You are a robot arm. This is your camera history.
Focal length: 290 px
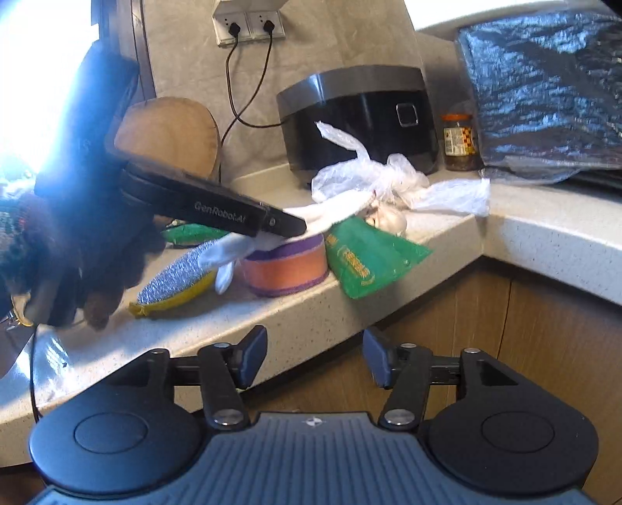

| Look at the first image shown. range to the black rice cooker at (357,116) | 431 mm |
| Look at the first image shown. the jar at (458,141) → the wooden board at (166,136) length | 608 mm |
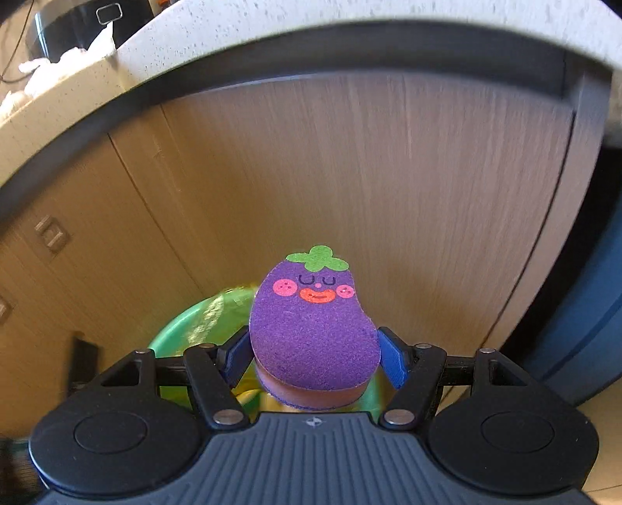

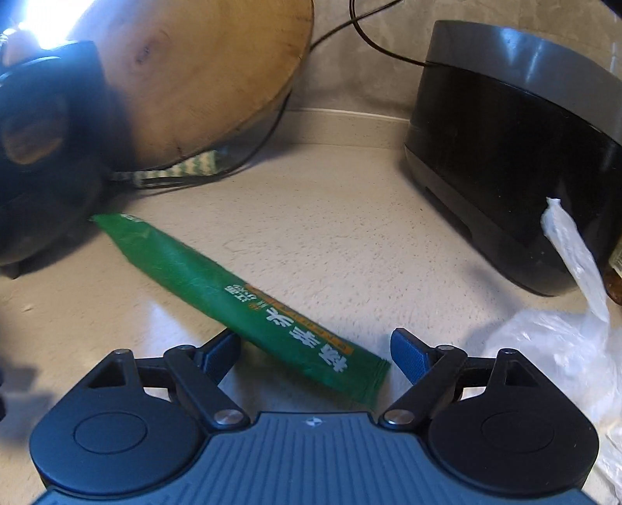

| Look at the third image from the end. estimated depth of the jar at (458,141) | 478 mm |
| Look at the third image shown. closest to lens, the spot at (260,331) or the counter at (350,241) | the spot at (260,331) |
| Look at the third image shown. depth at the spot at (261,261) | 221 mm |
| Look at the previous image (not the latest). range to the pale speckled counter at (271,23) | 121 mm |
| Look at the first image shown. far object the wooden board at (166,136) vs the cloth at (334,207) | the wooden board |
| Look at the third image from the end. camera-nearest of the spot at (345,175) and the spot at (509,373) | the spot at (509,373) |
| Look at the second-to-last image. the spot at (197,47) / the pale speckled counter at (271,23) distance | 67 mm |
